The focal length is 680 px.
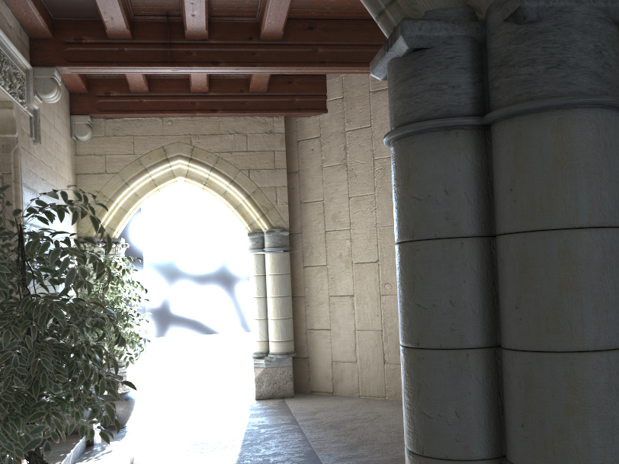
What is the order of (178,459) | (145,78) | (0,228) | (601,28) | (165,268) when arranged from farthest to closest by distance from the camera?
1. (165,268)
2. (145,78)
3. (178,459)
4. (0,228)
5. (601,28)

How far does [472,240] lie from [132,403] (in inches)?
197

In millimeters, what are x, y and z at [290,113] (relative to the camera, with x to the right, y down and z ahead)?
(-191, -1218, 7038)

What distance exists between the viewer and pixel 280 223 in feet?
23.2

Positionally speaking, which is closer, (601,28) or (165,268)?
(601,28)

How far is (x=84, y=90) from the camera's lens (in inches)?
262

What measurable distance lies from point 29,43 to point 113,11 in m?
0.89

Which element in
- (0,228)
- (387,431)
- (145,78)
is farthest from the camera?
(145,78)

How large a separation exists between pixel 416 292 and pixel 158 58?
4.46 m

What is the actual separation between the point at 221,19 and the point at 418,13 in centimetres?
431

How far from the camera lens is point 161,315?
8.64 metres

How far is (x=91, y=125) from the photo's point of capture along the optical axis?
22.5 ft

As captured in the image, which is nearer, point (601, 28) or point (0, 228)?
point (601, 28)

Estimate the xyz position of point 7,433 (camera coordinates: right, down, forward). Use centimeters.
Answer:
(-108, 72, 237)

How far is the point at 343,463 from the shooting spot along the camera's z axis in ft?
14.2

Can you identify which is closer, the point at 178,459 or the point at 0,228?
the point at 0,228

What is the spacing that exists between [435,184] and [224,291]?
7.53m

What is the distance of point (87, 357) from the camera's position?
2.63 m

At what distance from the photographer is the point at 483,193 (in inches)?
55.9

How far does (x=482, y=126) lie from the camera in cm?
143

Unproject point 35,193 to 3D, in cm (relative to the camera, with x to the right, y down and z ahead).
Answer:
(-208, -29, 517)

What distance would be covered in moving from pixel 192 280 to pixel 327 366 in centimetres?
255

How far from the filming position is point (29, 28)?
5.07m
